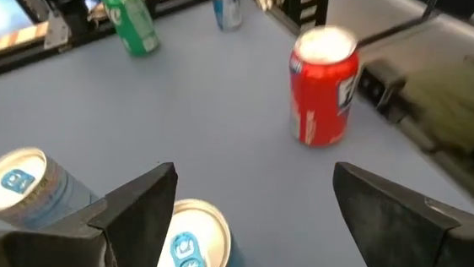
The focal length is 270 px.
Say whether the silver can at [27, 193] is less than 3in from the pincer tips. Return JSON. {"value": false}
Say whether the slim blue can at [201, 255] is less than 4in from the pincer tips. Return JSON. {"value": true}
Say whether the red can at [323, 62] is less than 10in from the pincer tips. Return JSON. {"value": true}
